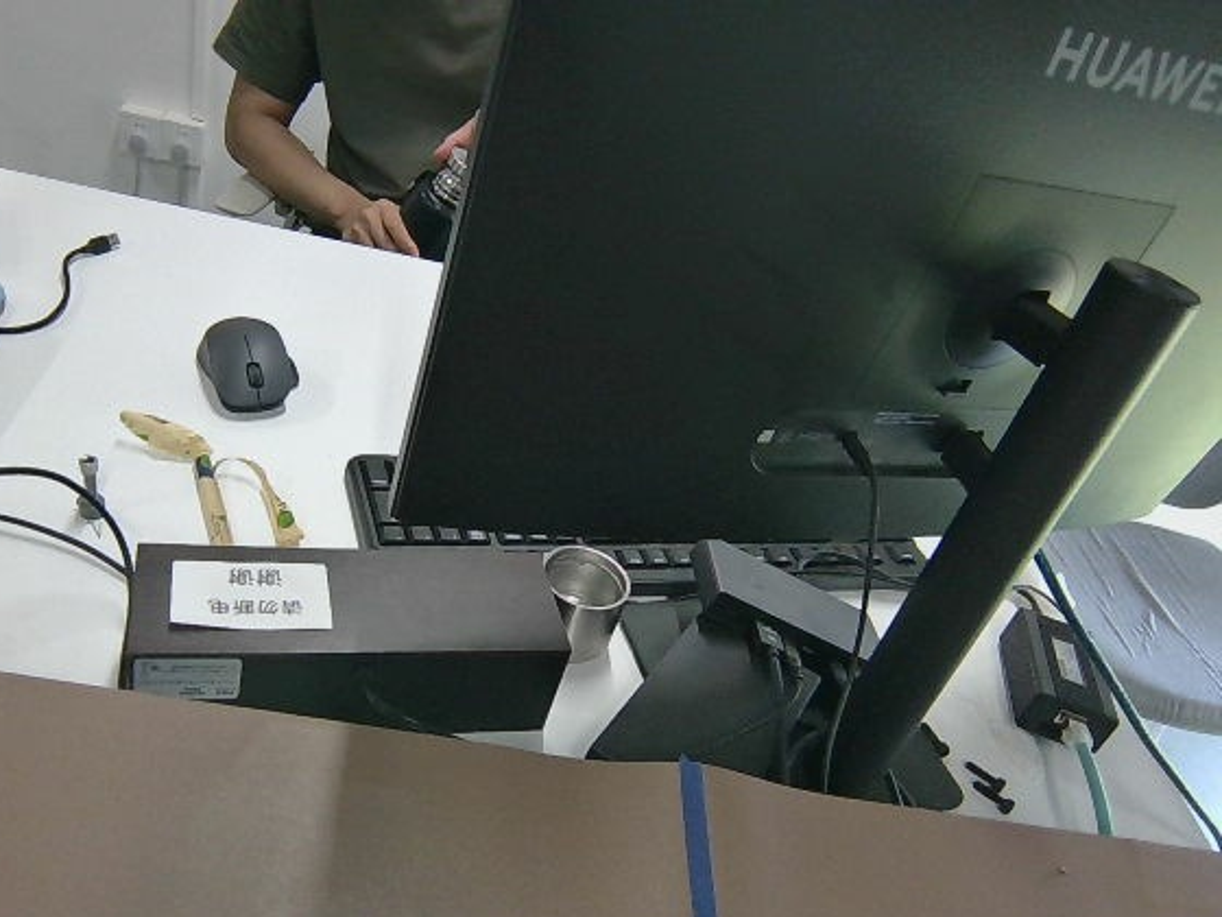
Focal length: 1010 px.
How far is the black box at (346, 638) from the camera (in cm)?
51.7
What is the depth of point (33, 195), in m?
0.941
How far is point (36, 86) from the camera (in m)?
2.087
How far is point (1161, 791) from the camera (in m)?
0.679
